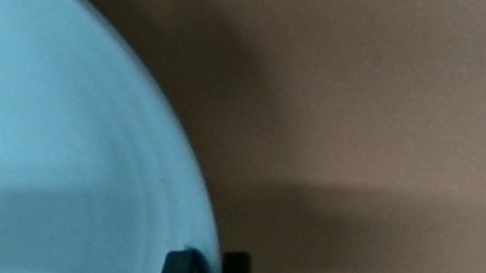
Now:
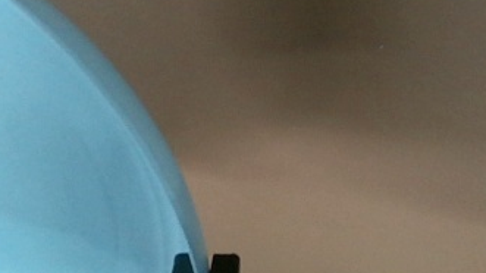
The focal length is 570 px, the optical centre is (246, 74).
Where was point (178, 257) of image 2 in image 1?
on the gripper
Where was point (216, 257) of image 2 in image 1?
on the gripper
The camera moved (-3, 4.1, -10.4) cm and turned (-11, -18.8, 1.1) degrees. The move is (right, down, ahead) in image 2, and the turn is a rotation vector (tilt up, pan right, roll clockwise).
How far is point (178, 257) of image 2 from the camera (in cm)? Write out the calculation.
Match in image 1: it moves with the camera, so can't triangulate
Depth ≈ 15.3 cm
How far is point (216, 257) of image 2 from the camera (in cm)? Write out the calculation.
Match in image 1: it moves with the camera, so can't triangulate
Depth ≈ 15.5 cm
